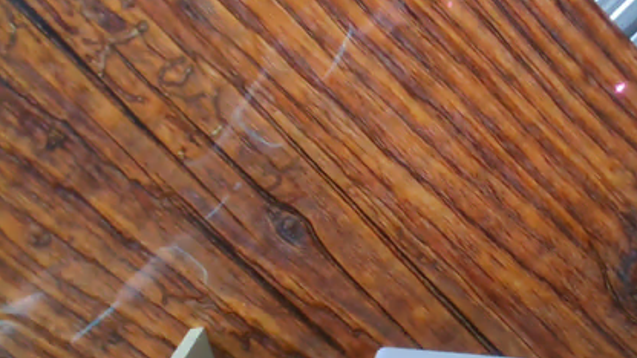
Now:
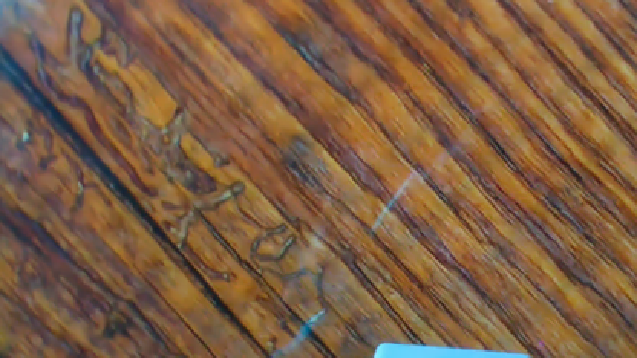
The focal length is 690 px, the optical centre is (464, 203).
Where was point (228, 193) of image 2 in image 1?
[136, 31]
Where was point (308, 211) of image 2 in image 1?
[201, 45]
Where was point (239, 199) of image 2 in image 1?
[145, 36]
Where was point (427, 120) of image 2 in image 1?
out of view
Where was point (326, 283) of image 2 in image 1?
[222, 104]
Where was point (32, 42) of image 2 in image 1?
out of view
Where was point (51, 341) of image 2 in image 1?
[2, 155]
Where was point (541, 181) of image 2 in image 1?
[386, 19]
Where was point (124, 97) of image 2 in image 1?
out of view
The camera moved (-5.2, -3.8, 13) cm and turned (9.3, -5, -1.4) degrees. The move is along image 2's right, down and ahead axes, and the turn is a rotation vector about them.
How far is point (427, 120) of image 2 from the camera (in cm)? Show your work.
Same point in image 1: out of view, so can't triangulate
Depth ≈ 38.3 cm
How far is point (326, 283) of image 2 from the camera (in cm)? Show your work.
Same point in image 1: (222, 104)
Lens distortion: small
Without the rotation = (222, 104) rotated by (-9.3, 5, 1.4) degrees = (291, 213)
Disparity in y = 213 - 283 = -70 px
Pixels from centre = 213 - 203 = 10 px
Depth = (focal length · move down - pixels from centre · move ahead) / disparity = (690 · (-3.8) - 10 · 13) / (-70) = (-2622 - 130) / (-70) = -2752 / (-70) = 39.3 cm
